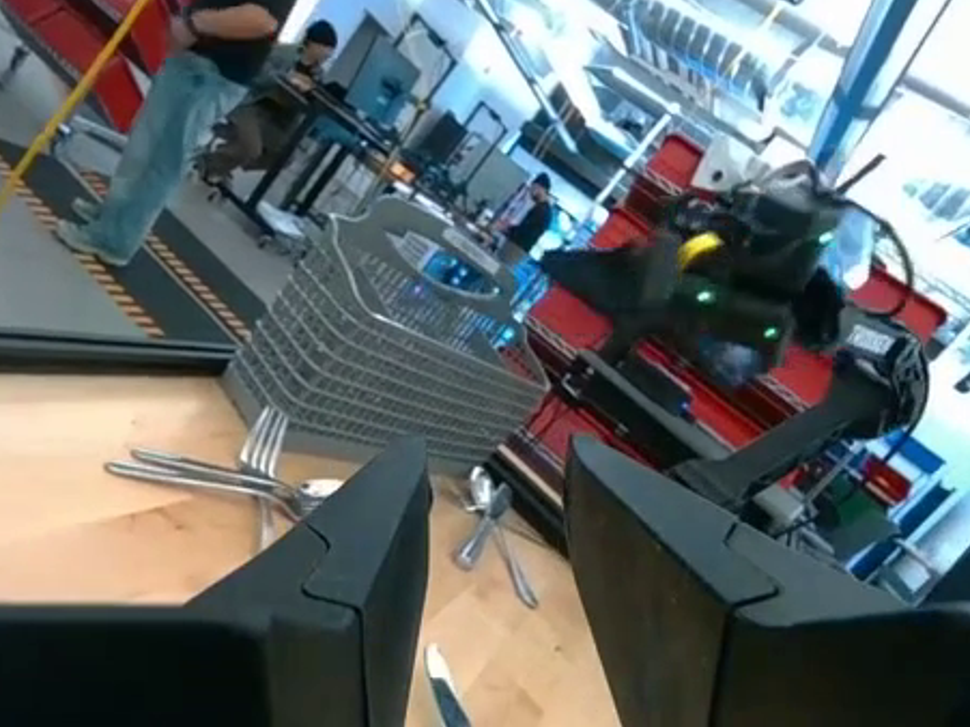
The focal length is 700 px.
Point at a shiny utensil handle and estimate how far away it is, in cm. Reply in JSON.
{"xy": [469, 553], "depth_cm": 60.1}
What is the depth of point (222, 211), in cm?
501.8
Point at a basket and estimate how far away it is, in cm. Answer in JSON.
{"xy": [388, 355], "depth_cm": 51.9}
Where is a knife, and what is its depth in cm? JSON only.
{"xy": [439, 676], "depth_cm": 41.3}
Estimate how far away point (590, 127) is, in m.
4.984
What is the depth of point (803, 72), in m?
4.225
